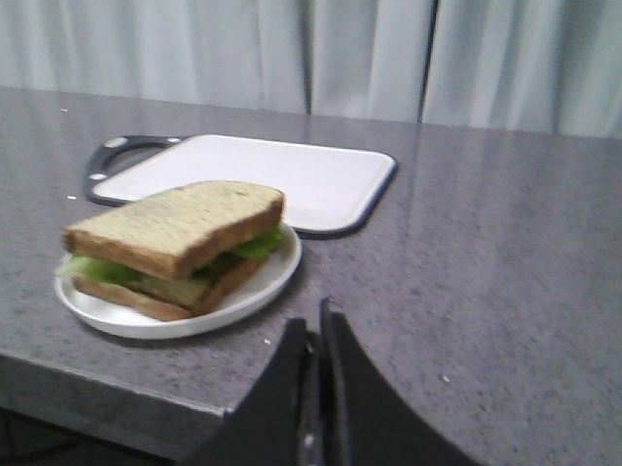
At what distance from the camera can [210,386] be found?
28.9 centimetres

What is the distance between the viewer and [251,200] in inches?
14.63

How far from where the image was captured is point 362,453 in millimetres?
64

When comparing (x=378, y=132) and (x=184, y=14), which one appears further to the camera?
(x=184, y=14)

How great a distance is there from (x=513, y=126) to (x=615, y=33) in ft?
0.570

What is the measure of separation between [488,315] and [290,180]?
11.15 inches

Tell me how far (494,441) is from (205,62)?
79.8cm

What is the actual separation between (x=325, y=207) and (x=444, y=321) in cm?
19.3

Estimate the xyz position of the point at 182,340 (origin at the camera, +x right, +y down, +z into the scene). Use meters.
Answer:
(-0.086, 0.072, 0.326)

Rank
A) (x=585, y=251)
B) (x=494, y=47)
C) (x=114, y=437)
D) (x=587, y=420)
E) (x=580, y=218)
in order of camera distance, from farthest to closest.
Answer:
(x=494, y=47) → (x=580, y=218) → (x=585, y=251) → (x=114, y=437) → (x=587, y=420)

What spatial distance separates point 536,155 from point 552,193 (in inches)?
4.97

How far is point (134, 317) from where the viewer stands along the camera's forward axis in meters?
0.342

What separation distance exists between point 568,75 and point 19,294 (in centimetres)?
73.0

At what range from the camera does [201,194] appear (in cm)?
39.1

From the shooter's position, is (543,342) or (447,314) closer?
(543,342)

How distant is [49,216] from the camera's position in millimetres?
496

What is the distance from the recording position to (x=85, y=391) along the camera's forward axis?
0.304 m

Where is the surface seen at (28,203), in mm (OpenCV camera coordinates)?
(-306, -32, 525)

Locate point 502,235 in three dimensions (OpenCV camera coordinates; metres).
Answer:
(0.177, 0.002, 0.451)

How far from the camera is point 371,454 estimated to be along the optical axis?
6.4cm

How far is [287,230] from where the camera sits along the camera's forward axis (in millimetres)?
419

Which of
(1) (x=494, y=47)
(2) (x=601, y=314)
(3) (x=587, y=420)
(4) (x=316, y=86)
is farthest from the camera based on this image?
(4) (x=316, y=86)
